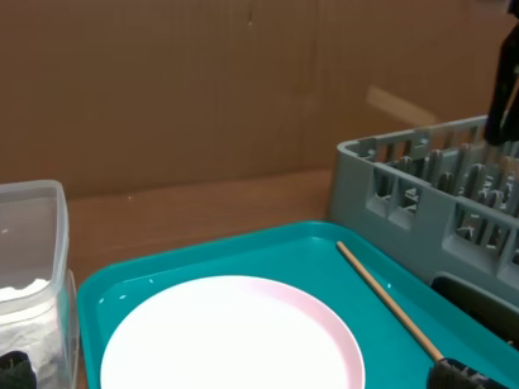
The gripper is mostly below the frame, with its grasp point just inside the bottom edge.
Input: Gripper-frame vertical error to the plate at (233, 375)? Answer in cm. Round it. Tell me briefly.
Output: Shift 16 cm down.
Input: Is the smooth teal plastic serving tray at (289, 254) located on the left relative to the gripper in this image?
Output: No.
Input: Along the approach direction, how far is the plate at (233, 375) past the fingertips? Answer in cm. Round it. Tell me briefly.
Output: 15 cm forward.
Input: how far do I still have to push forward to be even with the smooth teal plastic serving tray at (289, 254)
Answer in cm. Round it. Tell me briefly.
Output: The smooth teal plastic serving tray at (289, 254): 32 cm.
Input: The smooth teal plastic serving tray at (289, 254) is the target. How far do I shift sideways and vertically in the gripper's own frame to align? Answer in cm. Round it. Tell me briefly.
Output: Move 6 cm right and 15 cm down.
